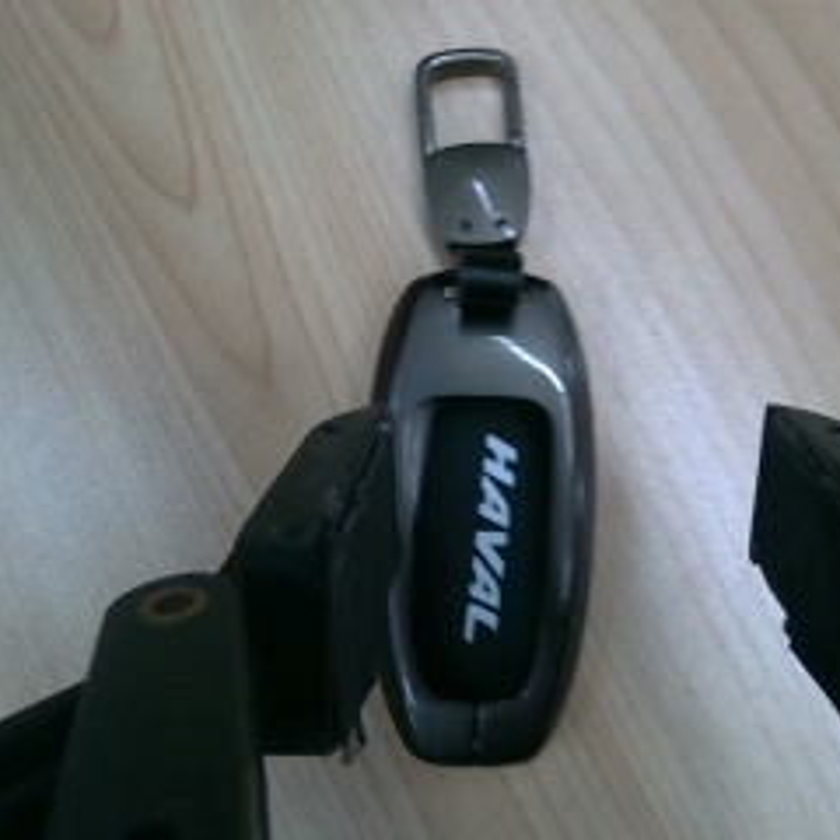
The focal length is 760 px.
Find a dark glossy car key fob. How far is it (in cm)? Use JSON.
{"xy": [481, 376], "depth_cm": 13.3}
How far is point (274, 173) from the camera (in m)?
0.155
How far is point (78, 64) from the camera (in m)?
0.156
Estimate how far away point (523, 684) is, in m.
0.133
